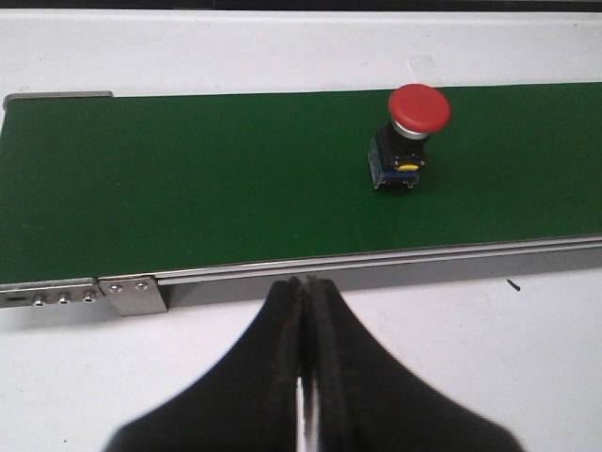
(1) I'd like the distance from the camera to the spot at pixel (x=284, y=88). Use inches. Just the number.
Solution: 18.7
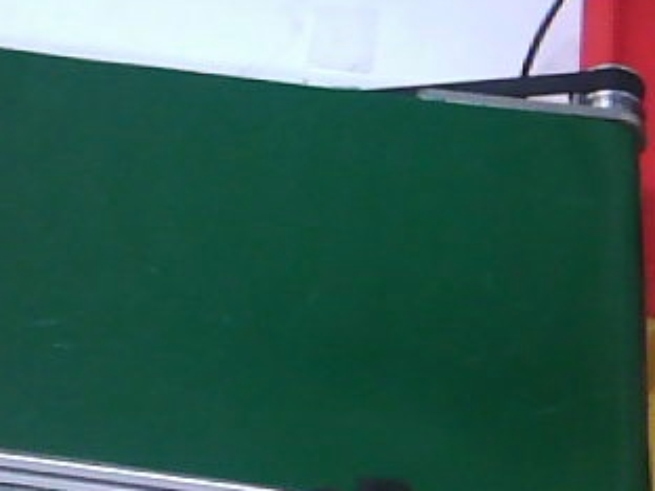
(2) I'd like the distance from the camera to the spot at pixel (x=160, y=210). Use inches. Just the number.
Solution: 13.1
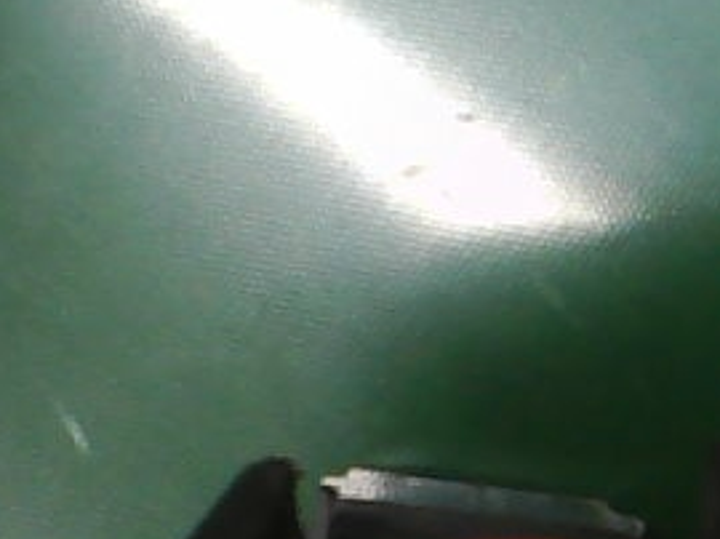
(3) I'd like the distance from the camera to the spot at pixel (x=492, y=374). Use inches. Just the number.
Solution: 6.4
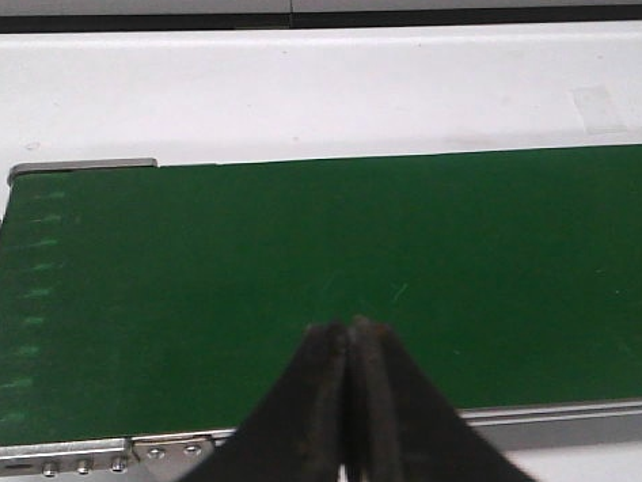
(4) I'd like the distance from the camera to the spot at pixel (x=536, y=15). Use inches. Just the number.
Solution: 21.3
